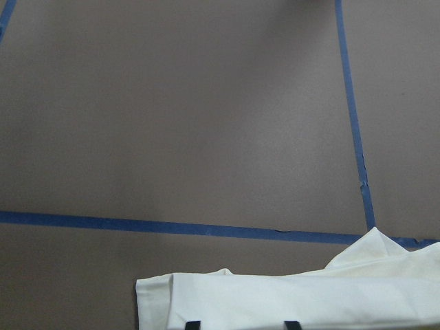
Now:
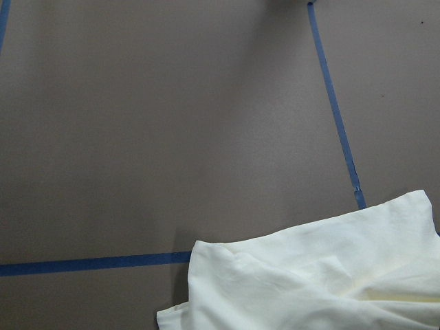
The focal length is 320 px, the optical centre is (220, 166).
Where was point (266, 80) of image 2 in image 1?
[282, 62]
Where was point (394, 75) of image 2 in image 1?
[417, 75]
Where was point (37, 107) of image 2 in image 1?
[44, 59]
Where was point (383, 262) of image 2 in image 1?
[382, 263]
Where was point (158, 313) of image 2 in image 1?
[138, 281]
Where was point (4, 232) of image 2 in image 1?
out of view
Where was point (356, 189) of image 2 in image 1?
[363, 183]
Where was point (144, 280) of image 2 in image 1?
[127, 244]
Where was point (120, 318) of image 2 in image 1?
[97, 280]
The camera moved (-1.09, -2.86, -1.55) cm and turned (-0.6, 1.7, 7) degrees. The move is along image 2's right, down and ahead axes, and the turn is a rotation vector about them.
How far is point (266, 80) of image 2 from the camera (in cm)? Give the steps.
In image 1: (282, 62)
Lens distortion: small
With the camera's turn undone = (282, 62) rotated by (0.6, -1.7, -7) degrees = (259, 53)
Parallax in y = 53 - 80 = -27 px
Pixels from centre = 53 - 166 = -113 px
Depth = (focal length * move down - pixels from centre * move ahead) / parallax = (320 * (-2.86) - (-113) * (-1.55)) / (-27) = (-915.2 - 175.15) / (-27) = -1090.35 / (-27) = 40.4 cm
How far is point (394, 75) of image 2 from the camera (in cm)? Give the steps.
In image 1: (417, 75)
Lens distortion: small
With the camera's turn undone = (417, 75) rotated by (0.6, -1.7, -7) degrees = (392, 50)
Parallax in y = 50 - 75 = -25 px
Pixels from centre = 50 - 166 = -116 px
Depth = (focal length * move down - pixels from centre * move ahead) / parallax = (320 * (-2.86) - (-116) * (-1.55)) / (-25) = (-915.2 - 179.8) / (-25) = -1095 / (-25) = 43.8 cm
